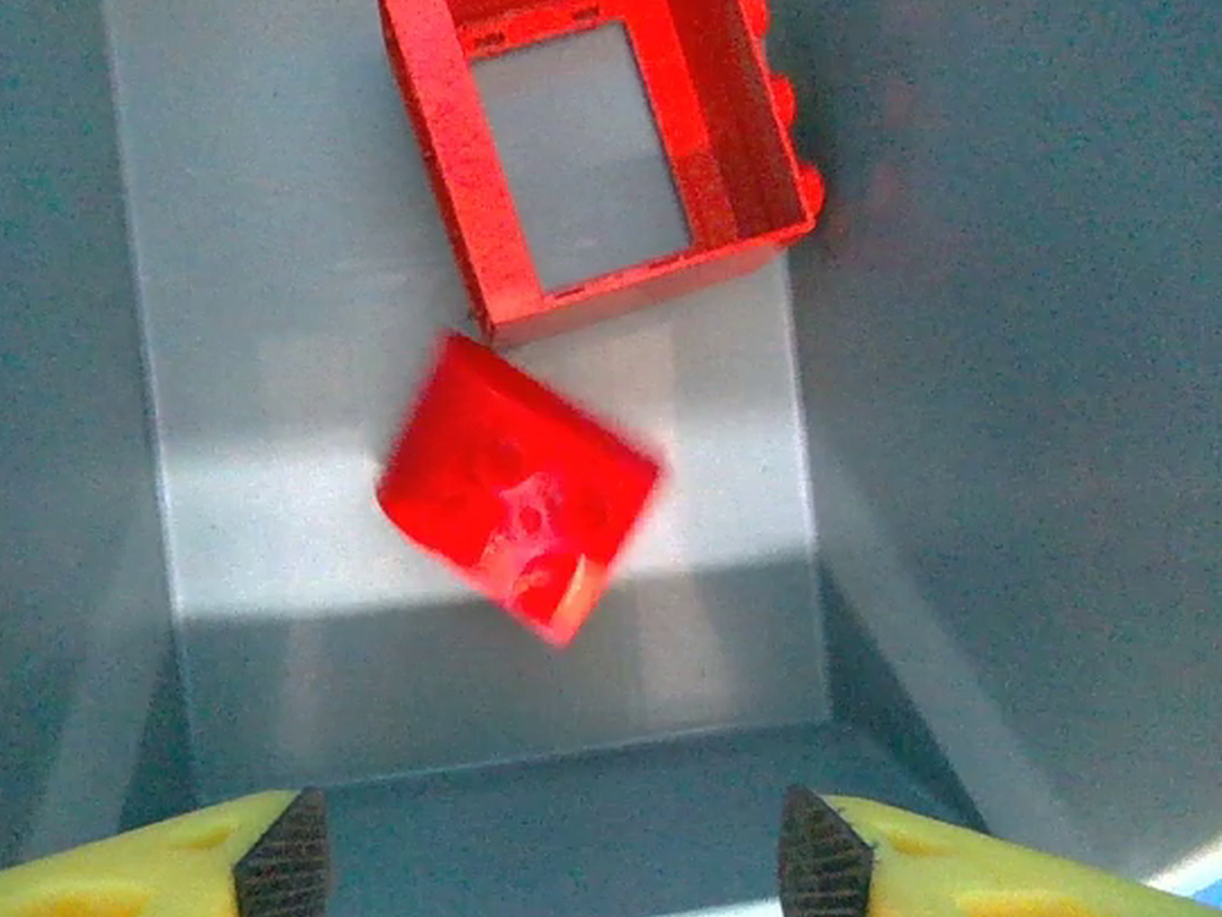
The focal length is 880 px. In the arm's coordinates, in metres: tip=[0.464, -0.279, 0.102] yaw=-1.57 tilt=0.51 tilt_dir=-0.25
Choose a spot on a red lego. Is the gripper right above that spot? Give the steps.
Red lego: at (502, 482)
Where the gripper would land: (502, 694)
Error right in the image: about -0.002 m
Error up in the image: about 0.041 m
Image right, in the arm's axes = (cos(yaw), sin(yaw)) = (cos(-1.57), sin(-1.57)) = (0.001, -1.000)
Image up, in the arm's axes = (-sin(yaw), cos(yaw)) = (1.000, 0.001)
Move = error right * image right + error up * image up = -0.002 * (0.001, -1.000) + 0.041 * (1.000, 0.001) = (0.041, 0.002) m
Target = tip + move = (0.464, -0.279) + (0.041, 0.002) = (0.505, -0.277) m
Length of the move = sqrt(0.041^2 + 0.002^2) = 0.041 m
Lined up (within 0.02 m)? 0.041 >= 0.02, so no
